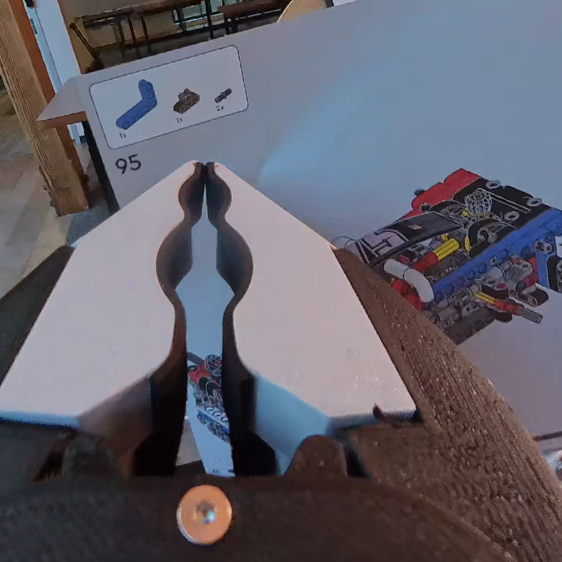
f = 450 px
[request] I need the actual distance from point (233, 362) to point (530, 32), not the on-screen one. Reply in plain English.
[reply] The vector from point (233, 362) to point (530, 32) has a length of 0.169 m.
[request] How far off is point (233, 362) from whoever took this picture? Reply in plain English.
[reply] Point (233, 362) sits 0.078 m from the camera.
[request] Work out how far point (508, 66) is from the camera's viewpoint. Reply in plain English.
[reply] Point (508, 66) is at a depth of 0.171 m.
[request] Does point (530, 32) appear closer to the camera than point (220, 509) in this picture? True or false?
[reply] false
[request] Ranking point (7, 132) and point (147, 453) by distance from the camera, which comes out farther? Reply in plain English.
[reply] Comparing point (7, 132) with point (147, 453), the object at greater depth is point (7, 132).
[request] Estimate the true distance between point (220, 509) and point (508, 66). Reply in plain English.
[reply] A straight line from point (220, 509) to point (508, 66) would be 0.181 m long.
[request] Depth of point (415, 213) from the viewer? Reply in plain English.
[reply] Point (415, 213) lies at roughly 0.184 m from the camera.
